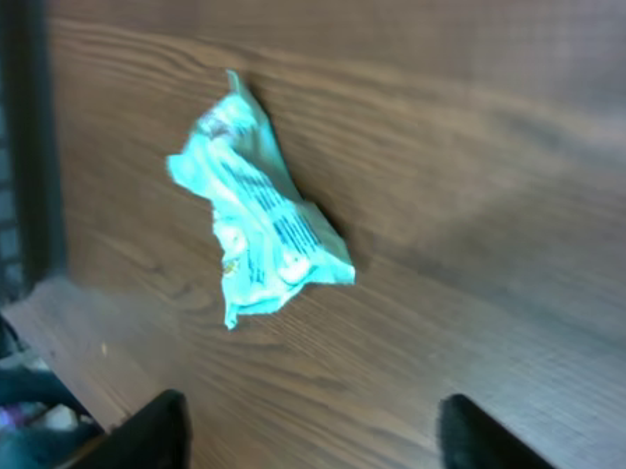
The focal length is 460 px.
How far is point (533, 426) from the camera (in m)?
0.189
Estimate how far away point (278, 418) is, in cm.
30.0
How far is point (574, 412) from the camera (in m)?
0.177
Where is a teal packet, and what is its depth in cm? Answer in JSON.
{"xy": [280, 239], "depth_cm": 20.6}
